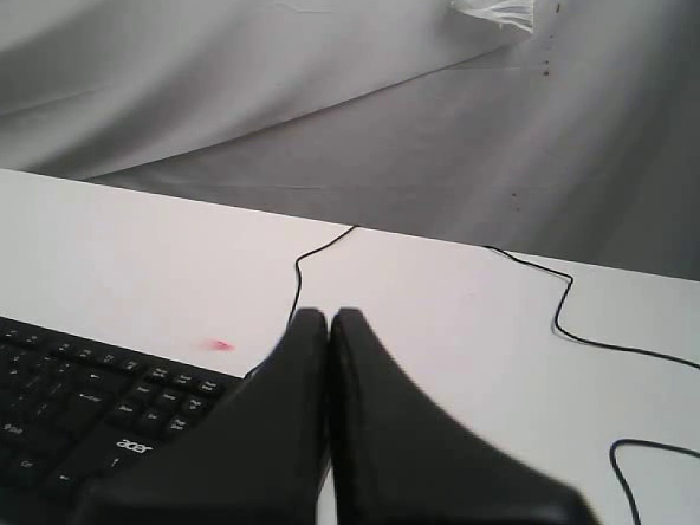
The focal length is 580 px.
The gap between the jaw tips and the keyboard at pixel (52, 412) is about 317 mm.
